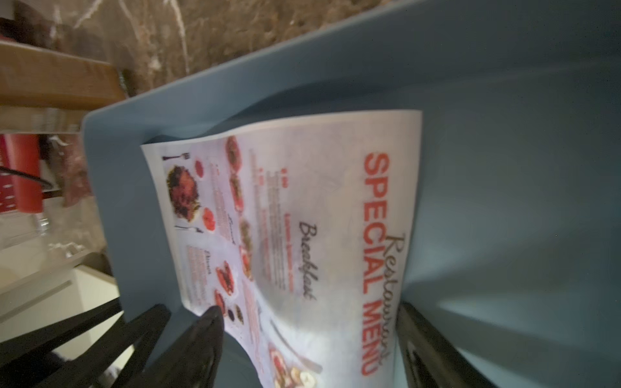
The planar move that aligns the end effector with the menu @ x=288, y=198 is 0.4 inches left and 1.9 inches up.
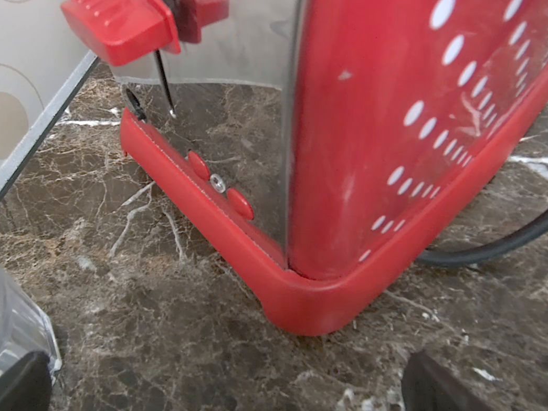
The planar move that aligns the end effector with the red polka-dot toaster @ x=330, y=18 is 0.8 inches right and 3.2 inches up.
